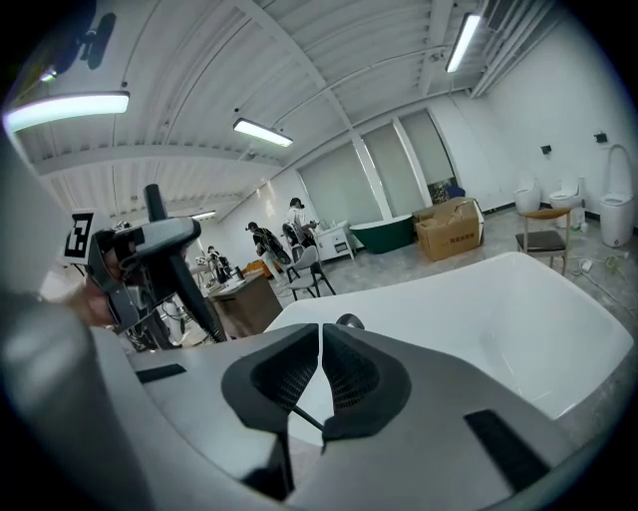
which is nearer, the point at <287, 172> or the point at <342, 121>
[A] the point at <342, 121> [B] the point at <287, 172>
Answer:
[A] the point at <342, 121>
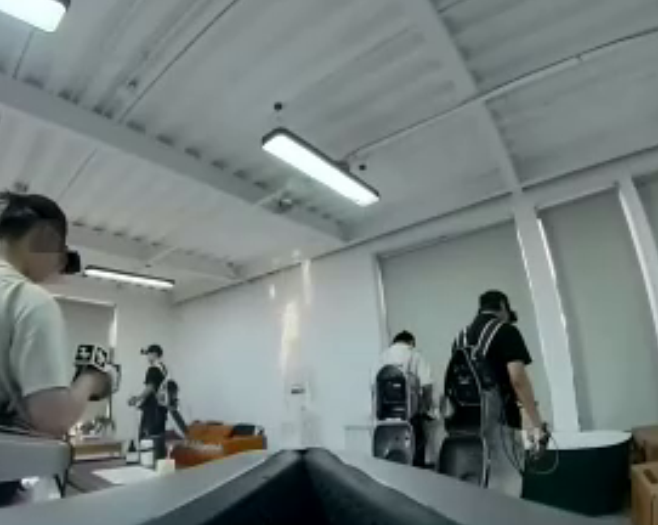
which is nearer, the point at <202, 3> or the point at <290, 258>
[A] the point at <290, 258> [B] the point at <202, 3>
Answer:
[B] the point at <202, 3>
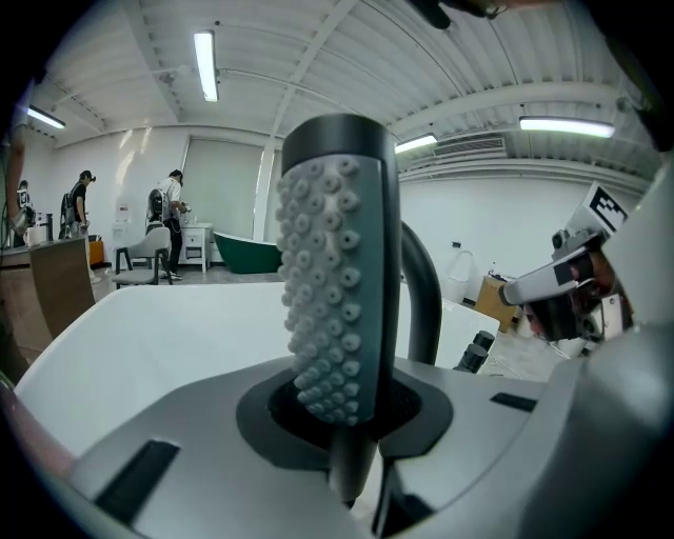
which is nearer, the point at <445, 160> or the point at <438, 224>
[A] the point at <438, 224> [B] the point at <445, 160>
Answer:
[B] the point at <445, 160>
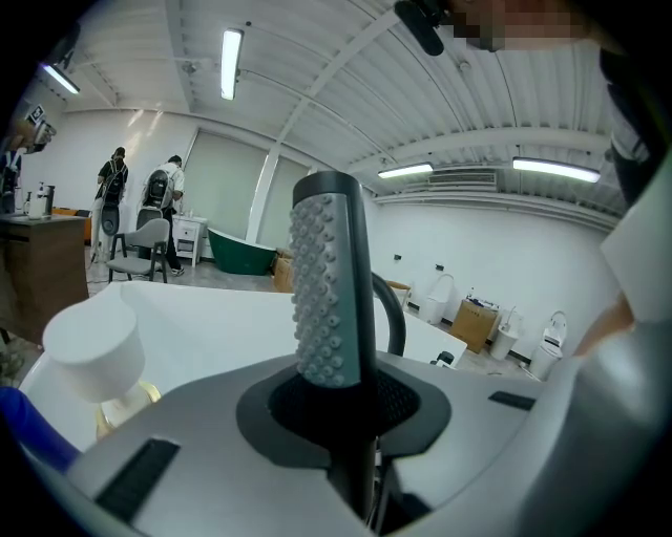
which is nearer, the point at <246, 280> or the point at <309, 155>
[A] the point at <309, 155> [B] the point at <246, 280>
Answer:
[B] the point at <246, 280>
